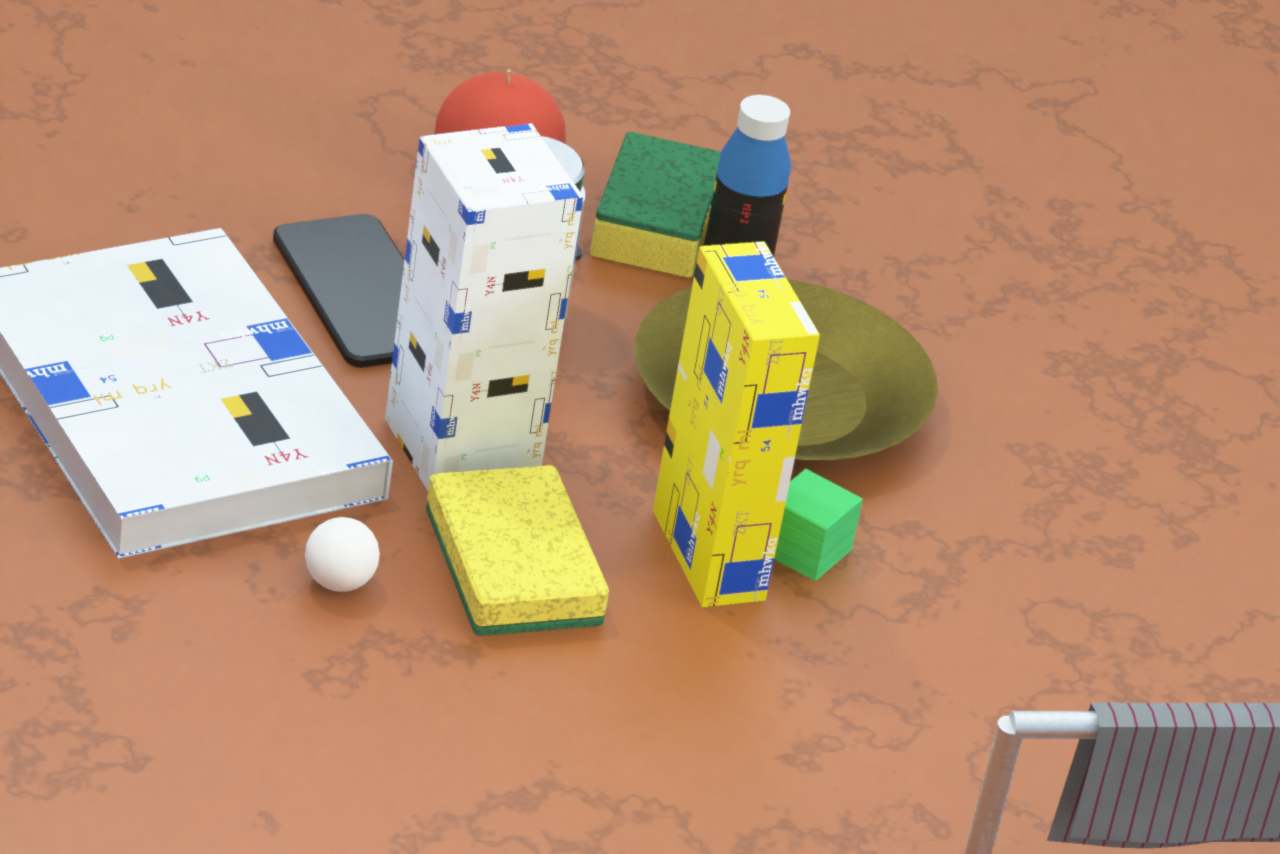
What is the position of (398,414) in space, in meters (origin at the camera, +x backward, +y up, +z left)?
(-2.160, 0.007, 0.137)

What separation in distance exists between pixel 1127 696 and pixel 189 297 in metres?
0.587

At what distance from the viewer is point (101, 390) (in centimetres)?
212.1

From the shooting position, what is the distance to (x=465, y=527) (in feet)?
6.799

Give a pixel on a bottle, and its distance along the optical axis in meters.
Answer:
(752, 177), 2.285 meters

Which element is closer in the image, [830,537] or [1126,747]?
[1126,747]

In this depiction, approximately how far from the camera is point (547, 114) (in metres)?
2.345

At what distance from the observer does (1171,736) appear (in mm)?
1779

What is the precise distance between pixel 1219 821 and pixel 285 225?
76.5 centimetres

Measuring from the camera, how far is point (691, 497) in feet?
6.841

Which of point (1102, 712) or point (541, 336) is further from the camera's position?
point (541, 336)

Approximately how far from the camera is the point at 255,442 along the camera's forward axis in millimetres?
2102

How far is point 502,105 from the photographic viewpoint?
7.655 feet

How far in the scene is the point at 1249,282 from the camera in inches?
95.44

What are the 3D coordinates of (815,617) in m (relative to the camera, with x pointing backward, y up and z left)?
(-2.092, -0.105, -0.097)

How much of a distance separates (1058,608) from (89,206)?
64.4cm

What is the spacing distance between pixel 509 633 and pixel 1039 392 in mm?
421

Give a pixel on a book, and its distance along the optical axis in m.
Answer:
(180, 394), 2.128 m

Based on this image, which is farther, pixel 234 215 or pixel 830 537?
pixel 234 215
